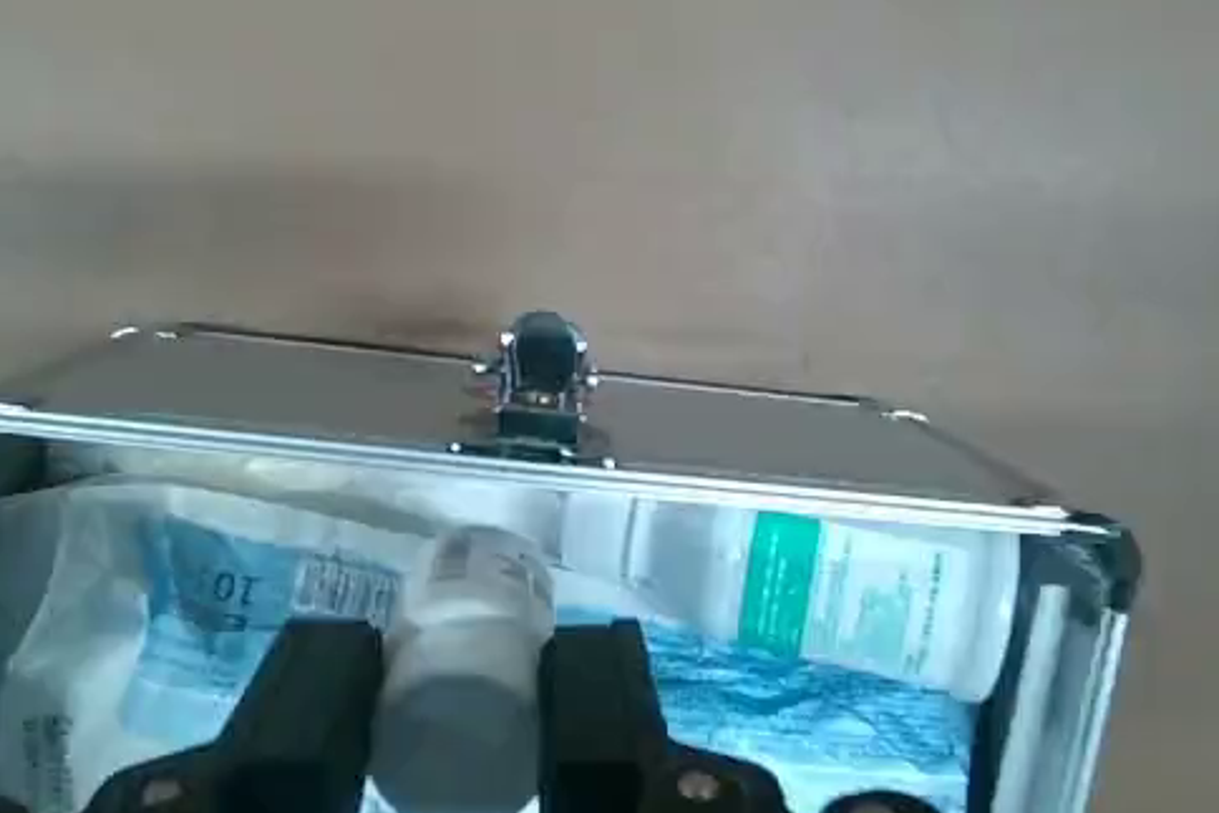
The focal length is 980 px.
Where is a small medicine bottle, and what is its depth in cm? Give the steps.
Location: (464, 630)
Opposite edges: (387, 670), (537, 687)
Span in the image = √((537 - 387)² + (687 - 670)²) = 151 px
True span ≈ 2.0 cm
Distance = focal length × true span / span in the image = 980 × 2.0 / 151 = 13.0 cm
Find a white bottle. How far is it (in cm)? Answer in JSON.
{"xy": [844, 595], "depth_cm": 21.3}
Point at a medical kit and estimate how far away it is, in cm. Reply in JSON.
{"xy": [464, 444], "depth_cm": 19.8}
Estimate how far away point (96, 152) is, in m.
0.297
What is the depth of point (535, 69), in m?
0.294
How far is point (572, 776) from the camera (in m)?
0.108
